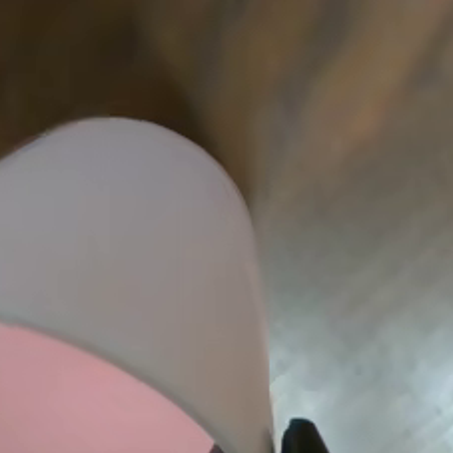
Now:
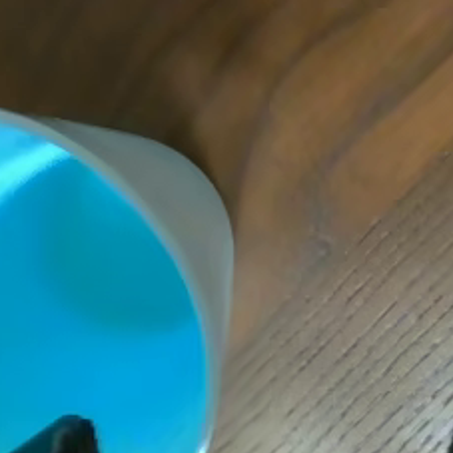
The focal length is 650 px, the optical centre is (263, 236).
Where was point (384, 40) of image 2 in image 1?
out of view
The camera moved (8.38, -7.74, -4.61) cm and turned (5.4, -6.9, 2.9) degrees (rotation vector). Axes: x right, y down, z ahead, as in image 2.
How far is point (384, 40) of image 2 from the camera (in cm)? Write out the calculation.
Same point in image 1: out of view, so can't triangulate
Estimated depth ≈ 15.8 cm
